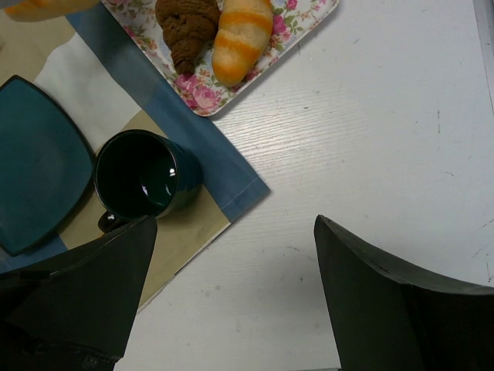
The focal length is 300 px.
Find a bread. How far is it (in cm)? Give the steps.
Location: (245, 19)
Opposite edges: (216, 36), (266, 47)
Span in pixels = √((266 - 216)² + (47 - 36)²) = 51 px
True span ≈ 5.6 cm
Depth = focal length · true span / span in pixels = 300 · 5.6 / 51 = 32.9 cm
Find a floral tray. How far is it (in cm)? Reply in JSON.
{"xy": [199, 89], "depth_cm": 36.4}
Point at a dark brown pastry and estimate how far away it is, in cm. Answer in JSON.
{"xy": [187, 22], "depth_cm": 32.1}
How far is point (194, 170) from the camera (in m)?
0.33
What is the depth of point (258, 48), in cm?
33.0
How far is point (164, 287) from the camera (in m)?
0.37
